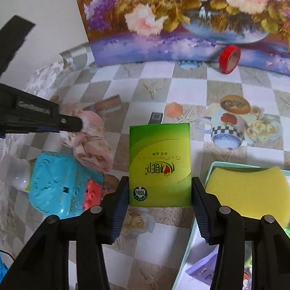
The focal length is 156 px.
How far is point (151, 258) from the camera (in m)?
0.17
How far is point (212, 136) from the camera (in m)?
0.22
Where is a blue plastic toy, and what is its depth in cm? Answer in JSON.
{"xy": [62, 189], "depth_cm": 14.0}
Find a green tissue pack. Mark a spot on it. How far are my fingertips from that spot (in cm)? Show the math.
Where the fingertips would meet: at (159, 182), depth ≈ 12.9 cm
Green tissue pack: at (160, 163), depth ≈ 11.0 cm
Forward = object depth − fingertip depth = 11.0 − 12.9 = -1.9 cm
Right of the fingertips ≈ 0.0 cm
Down from the fingertips ≈ -1.9 cm
Distance = √(forward² + right² + down²) = √((-1.9)² + 0.0² + (-1.9)²) = 2.7 cm
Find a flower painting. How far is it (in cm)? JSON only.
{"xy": [206, 12], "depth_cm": 20.1}
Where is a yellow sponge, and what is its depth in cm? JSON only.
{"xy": [249, 194], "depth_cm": 13.1}
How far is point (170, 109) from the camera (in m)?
0.25
